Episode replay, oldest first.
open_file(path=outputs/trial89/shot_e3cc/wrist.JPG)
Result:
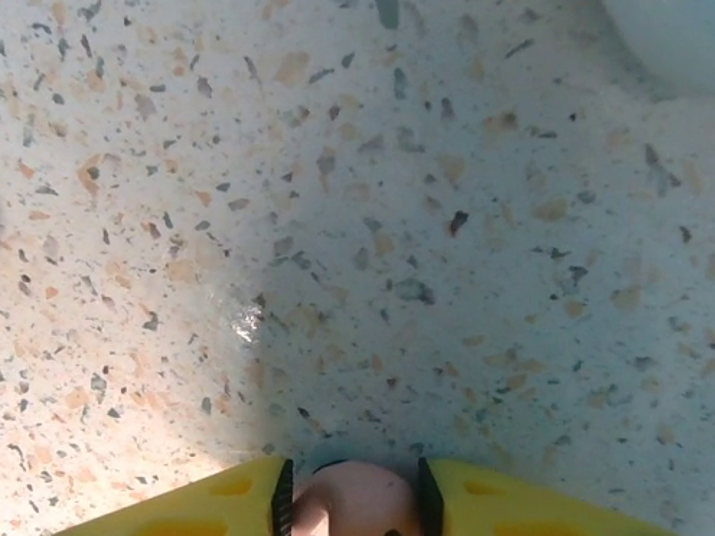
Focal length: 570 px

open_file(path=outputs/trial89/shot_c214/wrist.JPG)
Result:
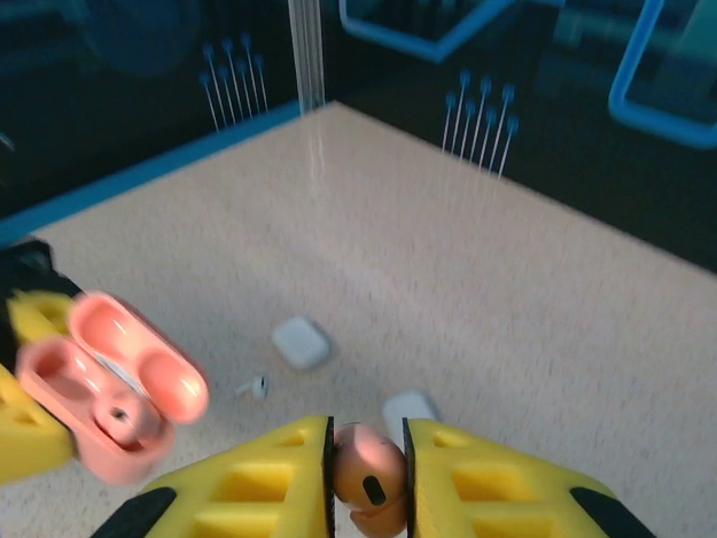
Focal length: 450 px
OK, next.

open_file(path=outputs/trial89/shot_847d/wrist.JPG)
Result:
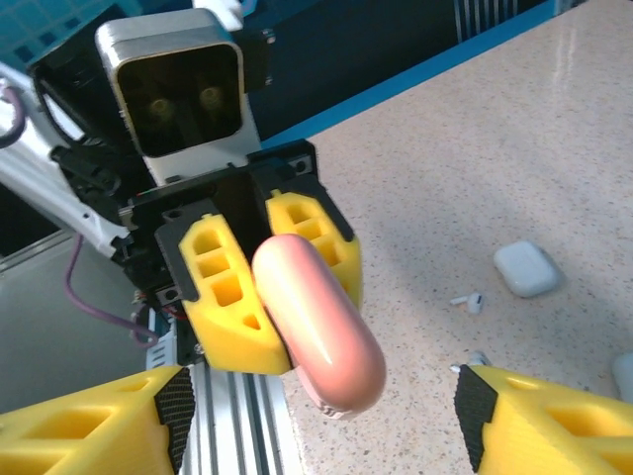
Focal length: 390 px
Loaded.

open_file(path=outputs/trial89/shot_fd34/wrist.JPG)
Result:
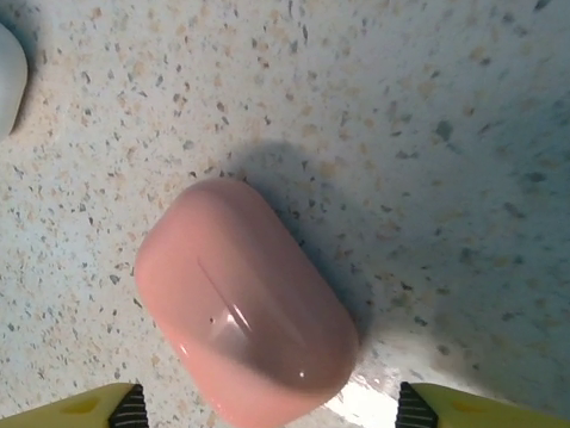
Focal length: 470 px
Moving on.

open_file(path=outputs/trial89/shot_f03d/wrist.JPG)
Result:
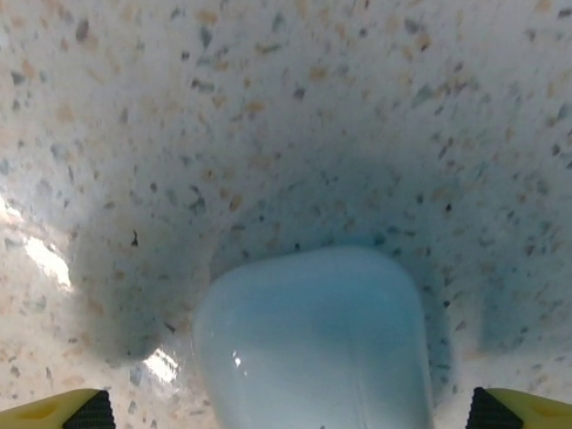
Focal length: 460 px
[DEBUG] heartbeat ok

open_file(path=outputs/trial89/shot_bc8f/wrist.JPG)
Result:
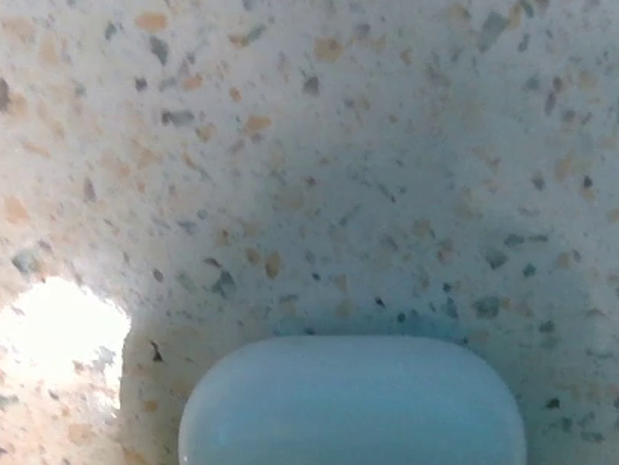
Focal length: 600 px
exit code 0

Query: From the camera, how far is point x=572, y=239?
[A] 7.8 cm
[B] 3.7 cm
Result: [A]
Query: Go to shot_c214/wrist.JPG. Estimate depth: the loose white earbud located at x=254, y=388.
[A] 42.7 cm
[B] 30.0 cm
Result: [A]
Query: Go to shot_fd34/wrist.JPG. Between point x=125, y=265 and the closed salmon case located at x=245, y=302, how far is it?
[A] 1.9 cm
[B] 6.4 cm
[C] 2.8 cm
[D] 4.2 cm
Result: [B]
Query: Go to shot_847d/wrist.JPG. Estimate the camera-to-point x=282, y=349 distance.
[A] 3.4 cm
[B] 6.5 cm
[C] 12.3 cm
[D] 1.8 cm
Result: [C]
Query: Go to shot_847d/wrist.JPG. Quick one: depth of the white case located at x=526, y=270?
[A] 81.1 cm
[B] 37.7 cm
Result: [B]
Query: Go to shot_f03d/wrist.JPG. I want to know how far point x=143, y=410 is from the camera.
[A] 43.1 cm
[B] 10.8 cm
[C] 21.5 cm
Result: [B]
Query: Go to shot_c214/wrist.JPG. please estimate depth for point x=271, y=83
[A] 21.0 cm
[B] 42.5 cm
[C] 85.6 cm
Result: [C]
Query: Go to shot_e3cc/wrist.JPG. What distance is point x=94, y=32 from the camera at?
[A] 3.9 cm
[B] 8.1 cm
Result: [B]
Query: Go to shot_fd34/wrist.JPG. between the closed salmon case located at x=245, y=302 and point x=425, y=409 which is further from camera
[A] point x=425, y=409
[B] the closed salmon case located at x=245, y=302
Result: [B]
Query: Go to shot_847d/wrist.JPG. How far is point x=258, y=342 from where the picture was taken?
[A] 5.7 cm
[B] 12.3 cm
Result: [B]
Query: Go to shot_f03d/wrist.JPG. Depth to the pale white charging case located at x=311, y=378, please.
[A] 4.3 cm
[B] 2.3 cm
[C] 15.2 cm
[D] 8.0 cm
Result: [D]
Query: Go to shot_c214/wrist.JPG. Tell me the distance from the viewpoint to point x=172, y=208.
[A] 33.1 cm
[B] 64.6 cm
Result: [B]
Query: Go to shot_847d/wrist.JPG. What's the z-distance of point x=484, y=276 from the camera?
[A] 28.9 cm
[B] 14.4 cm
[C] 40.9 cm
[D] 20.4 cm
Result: [C]
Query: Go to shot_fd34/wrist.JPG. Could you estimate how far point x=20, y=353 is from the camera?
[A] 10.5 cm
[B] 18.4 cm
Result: [B]
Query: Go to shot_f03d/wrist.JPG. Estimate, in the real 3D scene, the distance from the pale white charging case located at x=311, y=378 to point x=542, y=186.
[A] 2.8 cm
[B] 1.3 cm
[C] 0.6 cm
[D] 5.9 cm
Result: [D]
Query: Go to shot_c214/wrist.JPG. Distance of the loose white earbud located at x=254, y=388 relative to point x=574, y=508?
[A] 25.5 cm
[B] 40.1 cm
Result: [B]
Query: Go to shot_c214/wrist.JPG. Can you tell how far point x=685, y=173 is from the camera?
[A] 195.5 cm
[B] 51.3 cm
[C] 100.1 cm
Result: [B]
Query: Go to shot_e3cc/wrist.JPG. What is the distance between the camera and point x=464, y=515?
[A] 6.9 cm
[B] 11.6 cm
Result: [A]
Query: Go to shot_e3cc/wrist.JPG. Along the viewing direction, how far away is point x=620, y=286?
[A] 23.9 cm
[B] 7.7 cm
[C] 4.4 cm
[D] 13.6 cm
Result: [B]
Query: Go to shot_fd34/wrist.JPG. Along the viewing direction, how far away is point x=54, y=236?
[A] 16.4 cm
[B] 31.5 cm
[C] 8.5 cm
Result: [A]
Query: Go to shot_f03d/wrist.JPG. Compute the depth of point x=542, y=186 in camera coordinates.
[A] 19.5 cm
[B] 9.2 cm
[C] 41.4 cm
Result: [B]
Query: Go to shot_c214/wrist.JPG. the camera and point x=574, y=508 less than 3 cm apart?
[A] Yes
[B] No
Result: [B]
